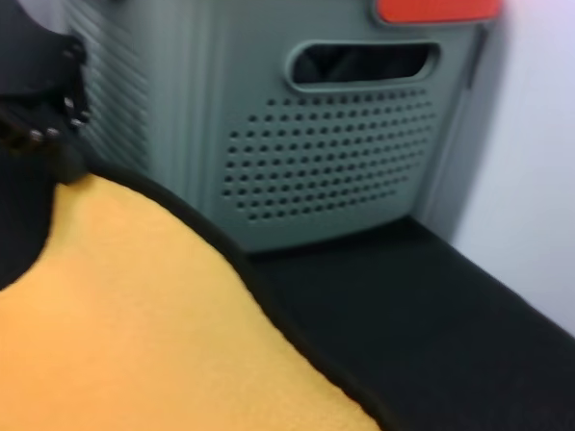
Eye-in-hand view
camera-nearest of point <296, 130> and point <477, 126>: point <296, 130>
the white wall located at <546, 174> distance from lens (centimeters): 39.7
point <326, 86>–the white wall located at <546, 174> distance (centimeters): 16.7
point <326, 86>-to-point <483, 256> depth gap (centimeters): 10.2
point <451, 360> depth value (centimeters): 35.4
spatial distance point <427, 222> to point <543, 103> (centimeters): 14.7
